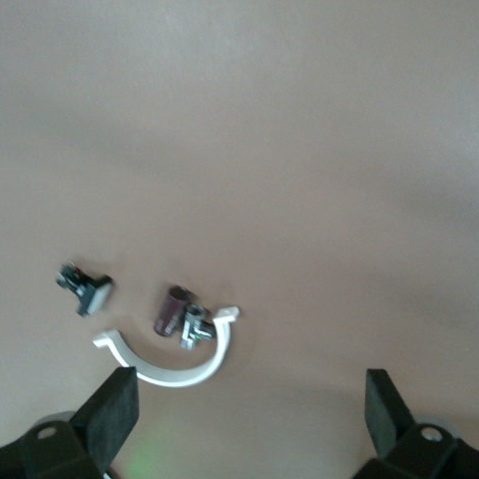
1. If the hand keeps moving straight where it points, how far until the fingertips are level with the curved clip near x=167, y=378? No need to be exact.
Around 35cm to go.
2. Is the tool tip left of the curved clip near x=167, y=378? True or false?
false
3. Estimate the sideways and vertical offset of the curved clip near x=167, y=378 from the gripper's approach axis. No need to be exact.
You'd move 14cm to the left and 15cm down.
